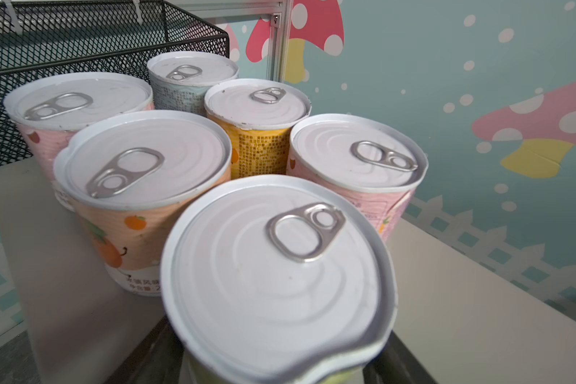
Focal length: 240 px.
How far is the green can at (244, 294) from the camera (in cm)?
7.0
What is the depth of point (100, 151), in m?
0.111
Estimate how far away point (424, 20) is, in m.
0.436
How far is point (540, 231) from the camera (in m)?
0.456
